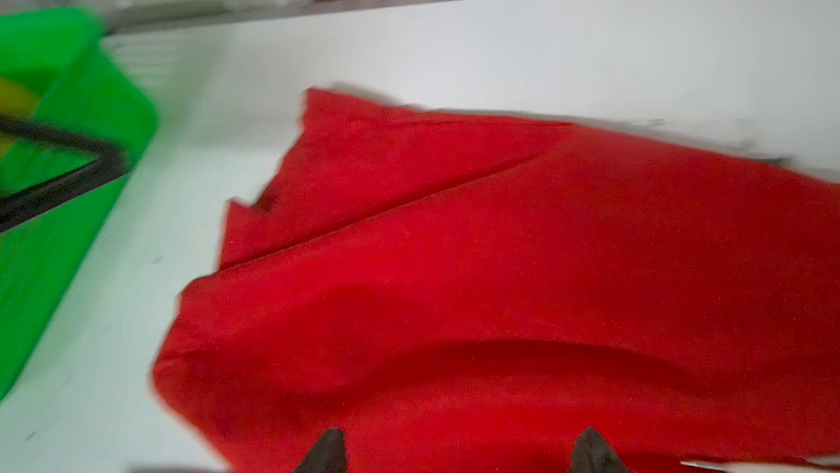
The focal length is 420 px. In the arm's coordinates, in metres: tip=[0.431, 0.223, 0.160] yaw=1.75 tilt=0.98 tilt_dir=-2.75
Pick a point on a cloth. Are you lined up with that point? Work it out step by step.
Cloth: at (577, 262)
Going straight down, the gripper lands at: (541, 445)
Error right in the image ≈ 0.029 m
Error up in the image ≈ 0.087 m
Image right, in the arm's axes = (cos(yaw), sin(yaw)) = (cos(1.75), sin(1.75)) = (-0.178, 0.984)
Image up, in the arm's axes = (-sin(yaw), cos(yaw)) = (-0.984, -0.178)
Move = error right * image right + error up * image up = 0.029 * (-0.178, 0.984) + 0.087 * (-0.984, -0.178) = (-0.091, 0.013) m
New position = tip + move = (0.431, 0.223) + (-0.091, 0.013) = (0.340, 0.236) m
Length of the move = sqrt((-0.091)^2 + 0.013^2) = 0.092 m
Lined up (within 0.02 m)? 0.092 >= 0.02, so no
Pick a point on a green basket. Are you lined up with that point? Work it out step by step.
Green basket: at (55, 98)
Going straight down, the gripper lands at: (541, 445)
Error right in the image ≈ -0.370 m
Error up in the image ≈ 0.243 m
Image right, in the arm's axes = (cos(yaw), sin(yaw)) = (cos(1.75), sin(1.75)) = (-0.178, 0.984)
Image up, in the arm's axes = (-sin(yaw), cos(yaw)) = (-0.984, -0.178)
Move = error right * image right + error up * image up = -0.370 * (-0.178, 0.984) + 0.243 * (-0.984, -0.178) = (-0.173, -0.407) m
New position = tip + move = (0.431, 0.223) + (-0.173, -0.407) = (0.258, -0.184) m
Length of the move = sqrt((-0.173)^2 + (-0.407)^2) = 0.442 m
Lined up (within 0.02 m)? 0.442 >= 0.02, so no
